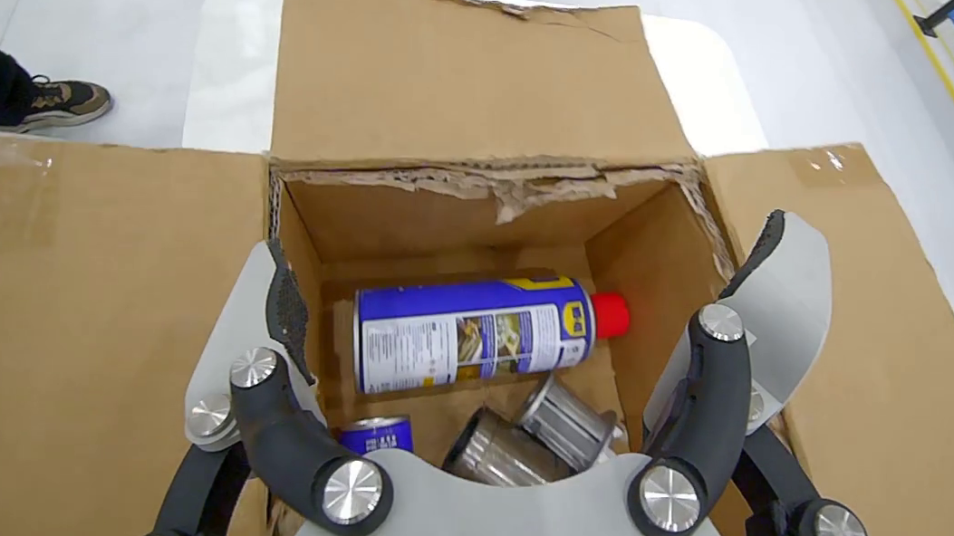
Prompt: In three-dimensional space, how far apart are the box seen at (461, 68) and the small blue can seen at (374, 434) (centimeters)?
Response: 22.0 centimeters

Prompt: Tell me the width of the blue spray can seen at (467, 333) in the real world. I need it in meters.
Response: 0.063 meters

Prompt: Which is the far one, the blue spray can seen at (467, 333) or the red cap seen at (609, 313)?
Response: the red cap

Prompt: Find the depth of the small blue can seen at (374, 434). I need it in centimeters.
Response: 26.3 centimeters

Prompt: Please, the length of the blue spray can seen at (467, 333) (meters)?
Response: 0.188 meters

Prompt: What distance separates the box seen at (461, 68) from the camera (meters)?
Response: 0.242 meters

